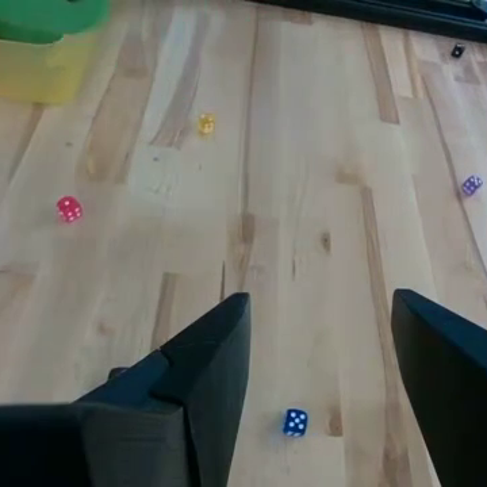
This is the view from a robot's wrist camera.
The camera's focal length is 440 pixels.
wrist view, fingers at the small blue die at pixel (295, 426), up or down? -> down
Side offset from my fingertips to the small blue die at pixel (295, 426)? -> left 6 millimeters
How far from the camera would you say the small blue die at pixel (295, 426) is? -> about 274 millimeters
